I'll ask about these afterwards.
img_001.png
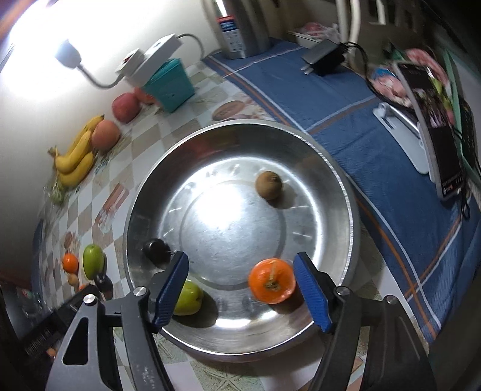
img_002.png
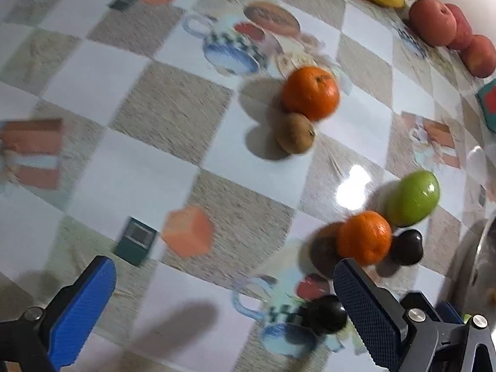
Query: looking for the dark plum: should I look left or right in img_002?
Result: Right
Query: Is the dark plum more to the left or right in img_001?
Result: Left
